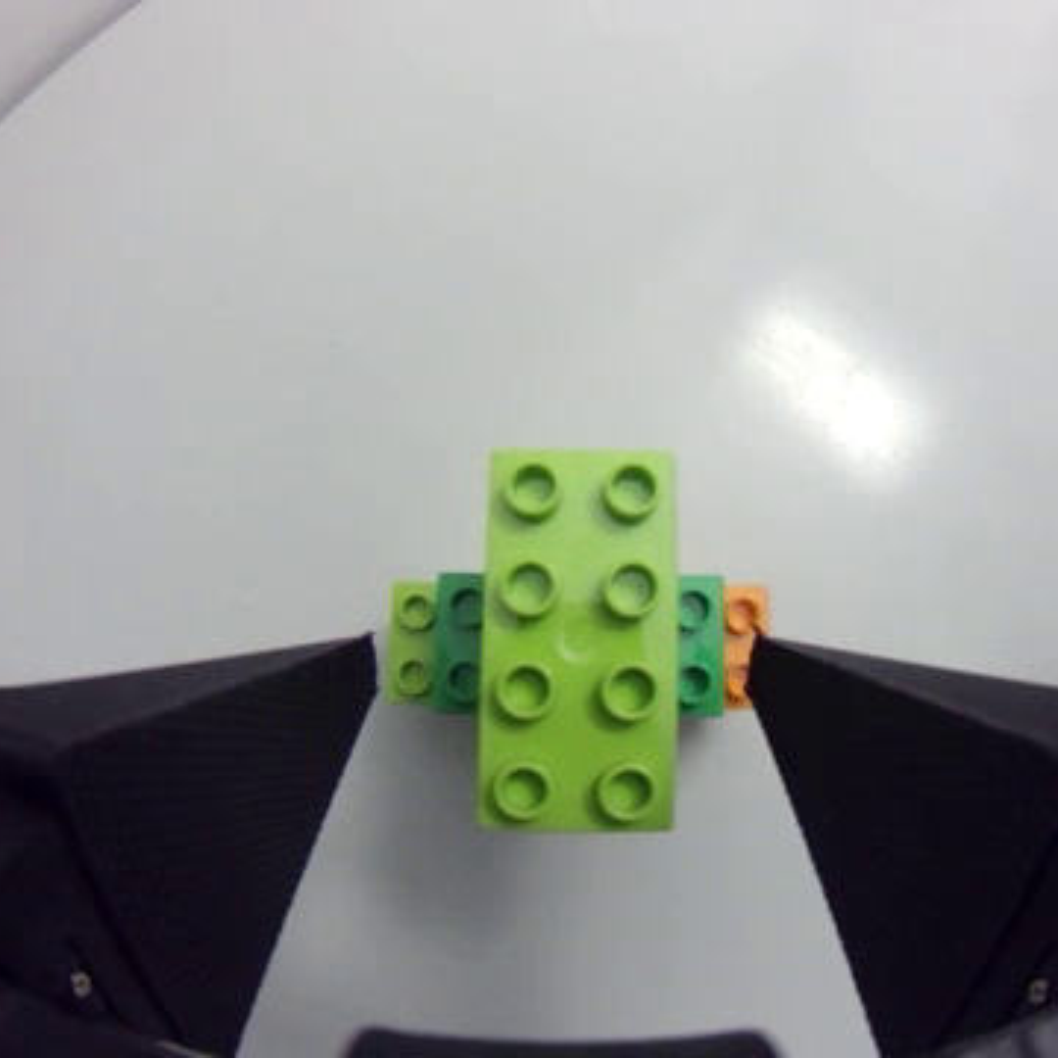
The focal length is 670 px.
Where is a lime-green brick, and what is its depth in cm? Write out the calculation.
Pixel: (583, 747)
Edge pixels: (482, 638), (676, 642)
Apparent size = √((676 − 482)² + (642 − 638)²) = 194 px
True size ≈ 3.0 cm
Depth = focal length × true size / apparent size = 670 × 3.0 / 194 = 10.4 cm
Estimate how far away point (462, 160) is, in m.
0.244
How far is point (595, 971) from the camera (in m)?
0.165
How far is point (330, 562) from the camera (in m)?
0.203
